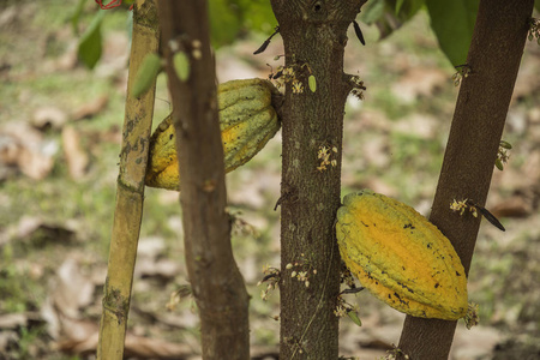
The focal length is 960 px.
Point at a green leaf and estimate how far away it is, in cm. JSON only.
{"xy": [91, 42], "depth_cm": 135.8}
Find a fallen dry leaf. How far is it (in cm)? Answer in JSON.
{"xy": [90, 108], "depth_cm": 239.8}
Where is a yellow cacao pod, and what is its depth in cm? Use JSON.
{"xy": [234, 126], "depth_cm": 109.3}
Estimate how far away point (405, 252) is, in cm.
107.1
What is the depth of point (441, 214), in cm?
113.1
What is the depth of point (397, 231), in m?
1.078
